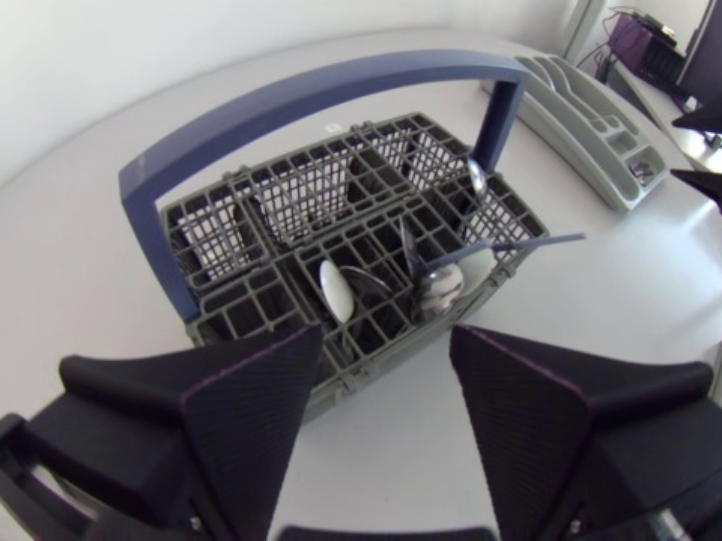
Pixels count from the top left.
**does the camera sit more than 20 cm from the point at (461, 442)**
yes

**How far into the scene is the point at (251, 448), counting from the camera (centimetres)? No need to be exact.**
6

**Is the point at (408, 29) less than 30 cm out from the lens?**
no

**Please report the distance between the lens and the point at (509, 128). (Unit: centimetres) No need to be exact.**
19

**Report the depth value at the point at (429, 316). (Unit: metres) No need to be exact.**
0.16

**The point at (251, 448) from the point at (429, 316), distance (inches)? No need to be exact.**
5

